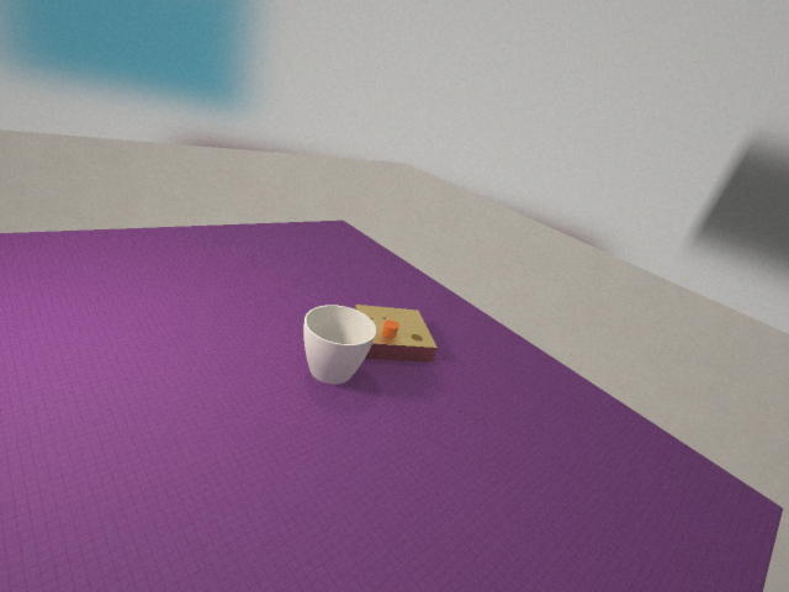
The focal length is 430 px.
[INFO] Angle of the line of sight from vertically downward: 63 degrees
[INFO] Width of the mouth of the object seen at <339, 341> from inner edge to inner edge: 9 cm
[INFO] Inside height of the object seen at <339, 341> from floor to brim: 7 cm
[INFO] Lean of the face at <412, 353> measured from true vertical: 0 degrees
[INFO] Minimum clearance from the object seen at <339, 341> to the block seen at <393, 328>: 2 cm
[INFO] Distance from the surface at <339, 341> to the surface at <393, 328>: 8 cm
